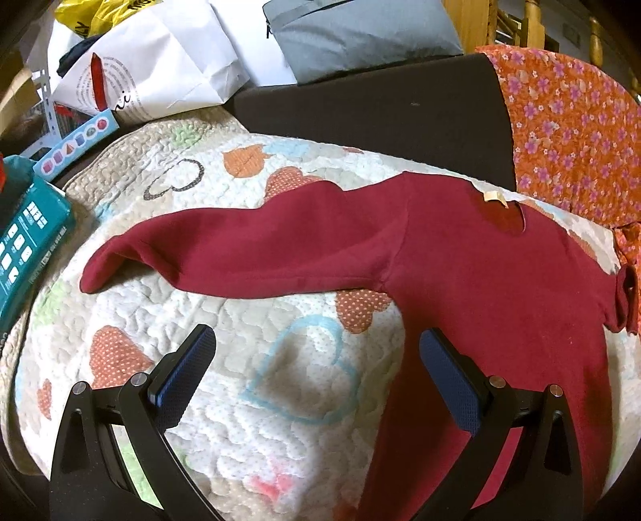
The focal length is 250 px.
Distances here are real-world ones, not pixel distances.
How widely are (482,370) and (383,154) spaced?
393 millimetres

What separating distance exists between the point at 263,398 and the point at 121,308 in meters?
0.165

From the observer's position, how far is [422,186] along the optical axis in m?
0.302

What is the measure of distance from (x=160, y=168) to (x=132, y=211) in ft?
0.389

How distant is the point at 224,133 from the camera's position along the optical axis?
459mm

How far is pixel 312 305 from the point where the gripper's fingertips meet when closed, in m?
0.093

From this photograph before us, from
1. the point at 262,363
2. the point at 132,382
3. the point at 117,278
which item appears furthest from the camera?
the point at 117,278

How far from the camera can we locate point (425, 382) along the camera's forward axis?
0.506 feet

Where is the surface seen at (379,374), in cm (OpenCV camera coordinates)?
(5.1, 9.1, 18.3)

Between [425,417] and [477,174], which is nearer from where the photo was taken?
[425,417]

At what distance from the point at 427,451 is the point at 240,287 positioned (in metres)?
0.208

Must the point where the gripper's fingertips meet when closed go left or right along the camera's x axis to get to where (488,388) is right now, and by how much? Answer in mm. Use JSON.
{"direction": "right", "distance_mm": 58}

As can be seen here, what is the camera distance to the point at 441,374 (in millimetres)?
83

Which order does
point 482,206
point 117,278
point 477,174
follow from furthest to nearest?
point 477,174
point 482,206
point 117,278

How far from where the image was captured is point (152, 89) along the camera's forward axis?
32.2 cm

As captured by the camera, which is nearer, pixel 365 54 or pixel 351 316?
pixel 351 316

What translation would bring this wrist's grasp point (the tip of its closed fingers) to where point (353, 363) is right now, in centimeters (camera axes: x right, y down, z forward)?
(3.0, 4.7, 5.8)

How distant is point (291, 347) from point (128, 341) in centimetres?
14.9

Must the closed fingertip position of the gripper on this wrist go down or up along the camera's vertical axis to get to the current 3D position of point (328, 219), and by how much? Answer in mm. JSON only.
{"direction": "up", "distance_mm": 80}

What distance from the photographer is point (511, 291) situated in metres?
0.206

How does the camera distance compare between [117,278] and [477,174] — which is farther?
[477,174]

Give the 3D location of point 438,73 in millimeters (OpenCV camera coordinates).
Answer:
(215, -335, 301)

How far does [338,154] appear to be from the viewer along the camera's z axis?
39.2 cm

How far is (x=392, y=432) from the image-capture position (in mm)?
133

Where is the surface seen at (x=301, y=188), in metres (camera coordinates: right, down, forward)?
(-0.017, -0.083, 0.268)

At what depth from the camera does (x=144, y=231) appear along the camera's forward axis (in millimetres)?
198

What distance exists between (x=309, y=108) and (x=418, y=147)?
22.6 centimetres
